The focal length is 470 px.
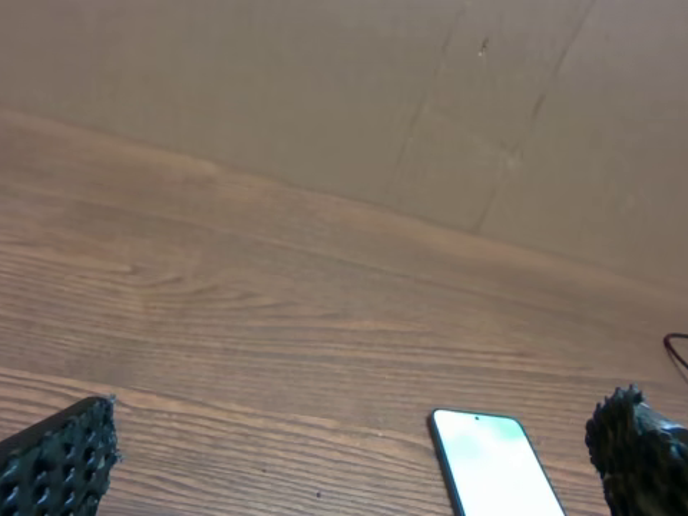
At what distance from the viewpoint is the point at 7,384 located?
25.7 cm

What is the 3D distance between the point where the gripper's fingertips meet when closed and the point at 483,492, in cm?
24.2

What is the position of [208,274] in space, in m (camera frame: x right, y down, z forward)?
(-0.115, 0.014, 0.396)

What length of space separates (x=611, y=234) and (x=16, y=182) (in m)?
0.75

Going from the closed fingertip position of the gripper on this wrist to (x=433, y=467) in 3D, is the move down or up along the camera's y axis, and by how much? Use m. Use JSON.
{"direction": "down", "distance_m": 0.102}

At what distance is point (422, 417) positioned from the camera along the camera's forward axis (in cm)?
33.6

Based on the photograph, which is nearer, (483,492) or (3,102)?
(483,492)

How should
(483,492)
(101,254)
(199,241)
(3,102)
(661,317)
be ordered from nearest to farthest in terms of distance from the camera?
(483,492) → (101,254) → (199,241) → (3,102) → (661,317)

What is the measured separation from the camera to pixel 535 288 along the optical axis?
1.900 feet

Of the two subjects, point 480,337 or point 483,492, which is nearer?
point 483,492

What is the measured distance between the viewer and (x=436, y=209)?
65.1 centimetres

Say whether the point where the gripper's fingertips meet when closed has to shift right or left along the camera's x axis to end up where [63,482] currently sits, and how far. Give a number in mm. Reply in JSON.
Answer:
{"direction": "left", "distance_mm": 46}

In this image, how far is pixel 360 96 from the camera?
570 millimetres

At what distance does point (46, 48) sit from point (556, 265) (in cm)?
69.9

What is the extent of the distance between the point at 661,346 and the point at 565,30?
393mm

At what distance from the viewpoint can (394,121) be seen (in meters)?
0.59

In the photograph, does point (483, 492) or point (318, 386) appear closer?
point (483, 492)

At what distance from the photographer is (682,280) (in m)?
0.74

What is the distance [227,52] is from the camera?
535 millimetres

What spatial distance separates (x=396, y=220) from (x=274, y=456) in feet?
1.31

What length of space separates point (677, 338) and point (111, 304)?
0.65 metres

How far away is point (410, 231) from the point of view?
1.974 ft

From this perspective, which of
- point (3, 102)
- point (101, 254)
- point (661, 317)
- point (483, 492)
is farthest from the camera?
point (661, 317)

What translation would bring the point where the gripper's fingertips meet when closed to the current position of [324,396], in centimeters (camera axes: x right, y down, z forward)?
(-1.2, 6.2, 22.9)

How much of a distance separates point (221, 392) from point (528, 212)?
1.713 ft

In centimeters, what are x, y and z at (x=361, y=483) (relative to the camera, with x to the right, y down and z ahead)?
(1.1, 13.4, 27.6)

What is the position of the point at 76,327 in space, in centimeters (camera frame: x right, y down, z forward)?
(-17.7, 4.6, 30.5)
